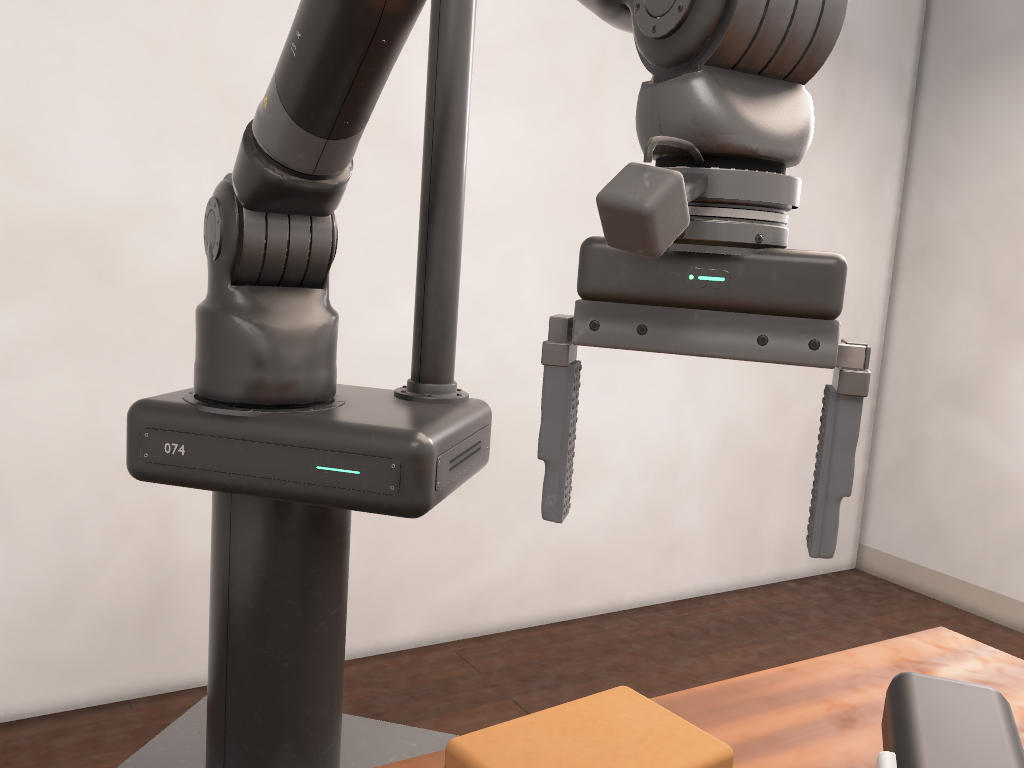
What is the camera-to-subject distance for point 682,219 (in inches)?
13.18

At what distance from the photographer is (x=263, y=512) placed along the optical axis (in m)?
1.021

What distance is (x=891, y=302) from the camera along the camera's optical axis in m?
3.086

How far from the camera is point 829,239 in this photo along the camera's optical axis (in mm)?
2900

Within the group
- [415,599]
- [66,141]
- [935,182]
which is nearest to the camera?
[66,141]

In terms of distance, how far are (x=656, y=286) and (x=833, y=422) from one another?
96mm

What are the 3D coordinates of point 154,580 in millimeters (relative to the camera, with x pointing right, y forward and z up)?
(-756, 1983, -416)

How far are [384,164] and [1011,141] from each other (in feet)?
6.122

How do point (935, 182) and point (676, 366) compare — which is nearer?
point (676, 366)

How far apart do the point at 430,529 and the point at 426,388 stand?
4.195ft

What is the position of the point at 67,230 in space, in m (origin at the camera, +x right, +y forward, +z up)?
(-0.850, 1.792, 0.293)

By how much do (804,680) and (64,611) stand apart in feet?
5.541

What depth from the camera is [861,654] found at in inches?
27.59

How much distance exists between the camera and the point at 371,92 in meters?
0.825

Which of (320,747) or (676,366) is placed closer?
(320,747)

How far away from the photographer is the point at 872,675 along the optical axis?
2.183ft

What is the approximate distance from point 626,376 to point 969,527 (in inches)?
47.88

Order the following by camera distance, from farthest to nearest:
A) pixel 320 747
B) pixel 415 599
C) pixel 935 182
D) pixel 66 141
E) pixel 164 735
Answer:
pixel 935 182
pixel 415 599
pixel 66 141
pixel 164 735
pixel 320 747

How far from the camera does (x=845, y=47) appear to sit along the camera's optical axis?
2805 millimetres

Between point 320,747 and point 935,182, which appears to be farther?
point 935,182

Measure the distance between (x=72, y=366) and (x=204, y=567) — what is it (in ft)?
1.686

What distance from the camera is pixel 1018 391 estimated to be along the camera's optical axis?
2729mm

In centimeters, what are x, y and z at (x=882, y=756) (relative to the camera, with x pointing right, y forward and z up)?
(17.5, 44.3, -17.6)
